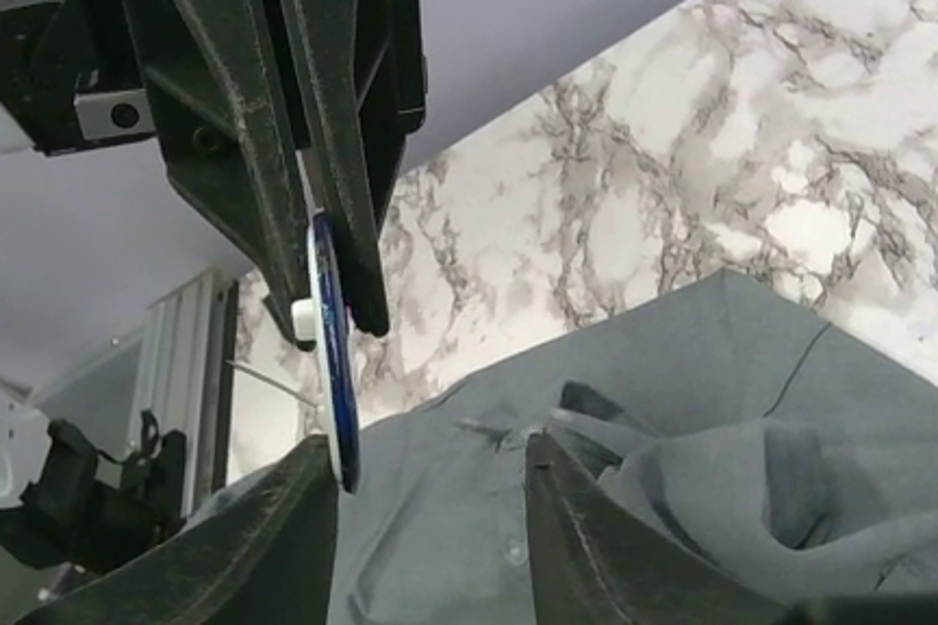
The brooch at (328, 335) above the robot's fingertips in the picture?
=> yes
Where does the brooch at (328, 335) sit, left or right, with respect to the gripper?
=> left
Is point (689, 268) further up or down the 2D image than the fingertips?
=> up
